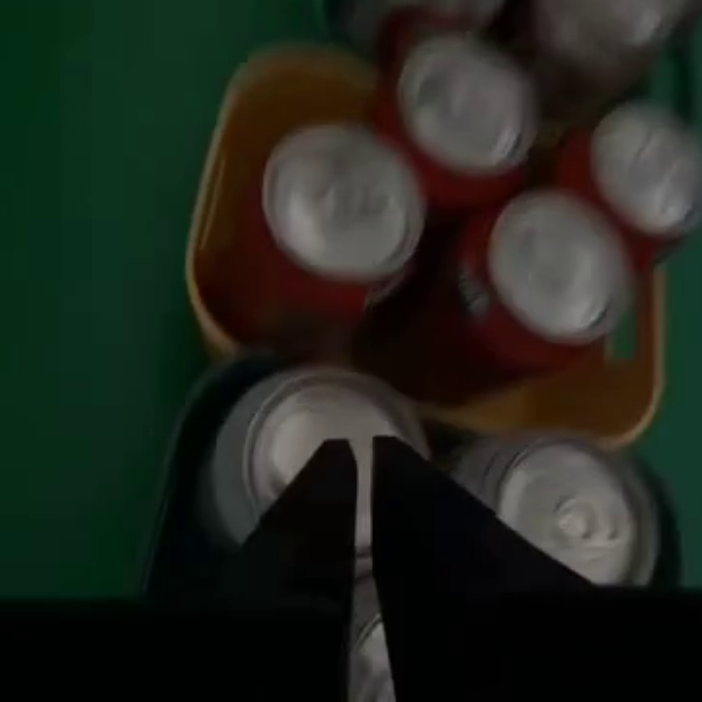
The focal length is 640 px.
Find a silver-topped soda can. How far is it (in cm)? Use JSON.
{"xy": [632, 164], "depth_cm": 22.1}
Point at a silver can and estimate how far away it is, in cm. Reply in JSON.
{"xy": [562, 488], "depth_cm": 19.0}
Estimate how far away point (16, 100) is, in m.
0.30
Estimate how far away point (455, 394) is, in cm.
24.7
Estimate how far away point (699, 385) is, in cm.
36.1
